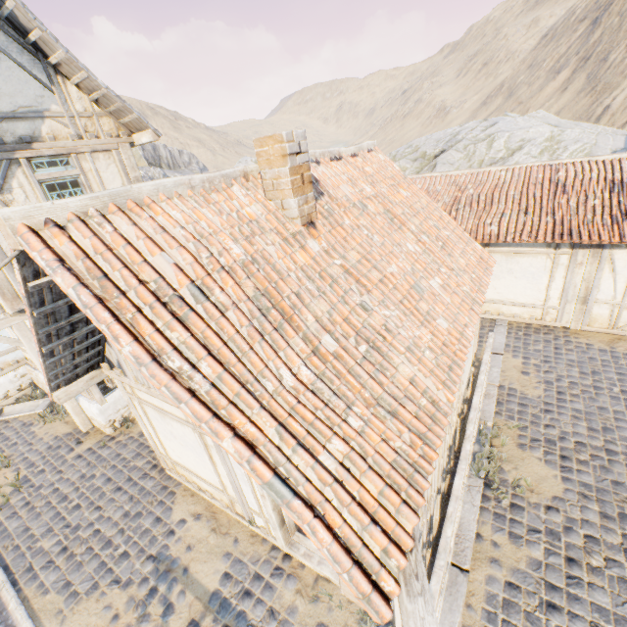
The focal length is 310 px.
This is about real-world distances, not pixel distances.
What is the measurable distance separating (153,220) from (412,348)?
346 cm

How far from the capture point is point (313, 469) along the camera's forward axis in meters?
2.67

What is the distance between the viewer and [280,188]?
4.33m

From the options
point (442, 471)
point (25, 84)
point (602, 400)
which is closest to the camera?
point (442, 471)

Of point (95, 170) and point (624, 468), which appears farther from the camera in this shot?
point (95, 170)

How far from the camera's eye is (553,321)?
1000 cm

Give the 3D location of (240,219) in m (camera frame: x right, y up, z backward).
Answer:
(-0.93, 1.19, -3.99)

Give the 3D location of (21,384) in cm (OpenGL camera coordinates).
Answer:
(-1017, -247, -1090)

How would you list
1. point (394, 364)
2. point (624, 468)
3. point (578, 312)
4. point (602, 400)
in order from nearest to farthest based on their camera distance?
point (394, 364)
point (624, 468)
point (602, 400)
point (578, 312)

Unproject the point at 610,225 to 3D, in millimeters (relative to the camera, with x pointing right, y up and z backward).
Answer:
(7554, 2228, -7965)

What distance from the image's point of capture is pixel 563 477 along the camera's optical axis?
232 inches

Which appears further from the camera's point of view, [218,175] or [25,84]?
[25,84]

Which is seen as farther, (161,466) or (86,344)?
(161,466)

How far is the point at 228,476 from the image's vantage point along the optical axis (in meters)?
5.31

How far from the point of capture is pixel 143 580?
5449 mm

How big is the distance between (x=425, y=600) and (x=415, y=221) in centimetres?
605

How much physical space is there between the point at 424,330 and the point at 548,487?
13.7 feet

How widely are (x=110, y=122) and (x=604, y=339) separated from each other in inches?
582

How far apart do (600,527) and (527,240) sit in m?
6.58

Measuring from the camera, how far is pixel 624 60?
34.2 m

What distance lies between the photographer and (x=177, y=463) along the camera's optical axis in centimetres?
664

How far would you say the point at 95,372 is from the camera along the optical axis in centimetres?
575

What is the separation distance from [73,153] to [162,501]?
26.5ft
